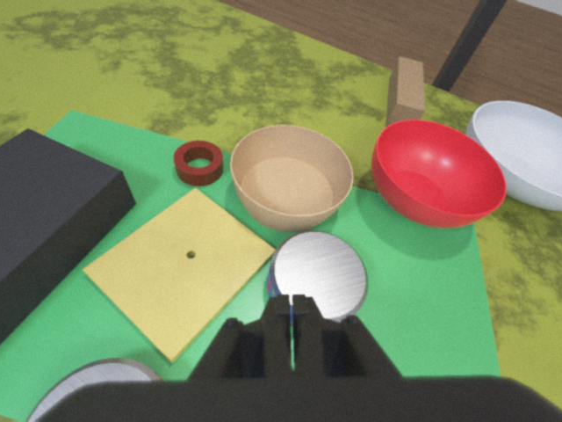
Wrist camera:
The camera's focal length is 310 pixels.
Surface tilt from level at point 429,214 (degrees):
86
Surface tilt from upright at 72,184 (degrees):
90
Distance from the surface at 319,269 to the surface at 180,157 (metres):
0.192
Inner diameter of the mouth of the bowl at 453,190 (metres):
0.133
